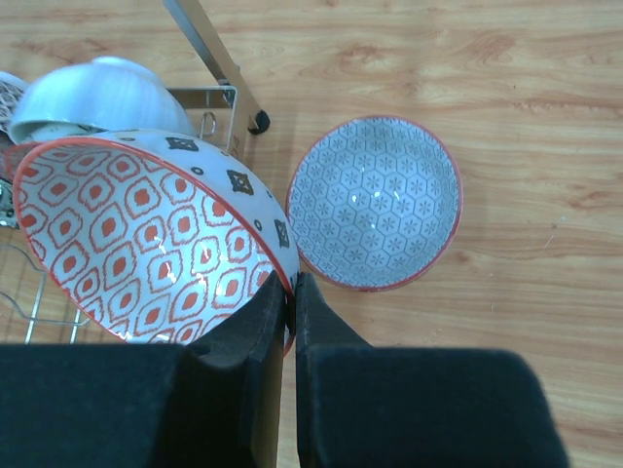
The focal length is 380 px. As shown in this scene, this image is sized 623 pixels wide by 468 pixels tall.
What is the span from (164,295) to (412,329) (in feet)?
0.64

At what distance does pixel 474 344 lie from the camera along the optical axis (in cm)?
28.5

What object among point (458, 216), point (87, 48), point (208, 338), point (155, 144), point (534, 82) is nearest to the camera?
point (208, 338)

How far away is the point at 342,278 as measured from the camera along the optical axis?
9.86 inches

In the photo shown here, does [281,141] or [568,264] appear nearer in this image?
[568,264]

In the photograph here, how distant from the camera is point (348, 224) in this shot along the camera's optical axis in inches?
11.70

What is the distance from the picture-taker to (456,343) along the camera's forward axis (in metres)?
0.29

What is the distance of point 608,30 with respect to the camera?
320mm

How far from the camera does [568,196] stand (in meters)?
0.30

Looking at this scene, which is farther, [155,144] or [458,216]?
[458,216]

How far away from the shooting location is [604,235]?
286mm

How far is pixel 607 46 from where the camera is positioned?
0.32 m

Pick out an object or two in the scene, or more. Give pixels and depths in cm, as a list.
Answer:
- rack leg (218, 64): 26.3 cm

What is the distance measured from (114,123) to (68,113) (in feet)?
0.08

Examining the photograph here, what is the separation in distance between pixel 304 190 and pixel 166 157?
17.2 cm

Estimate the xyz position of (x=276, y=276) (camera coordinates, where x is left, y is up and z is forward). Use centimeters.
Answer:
(1.1, -1.6, 13.6)

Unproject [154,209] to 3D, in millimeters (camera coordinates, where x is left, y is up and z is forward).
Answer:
(69, 10, 169)

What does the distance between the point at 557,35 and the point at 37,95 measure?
0.40 m
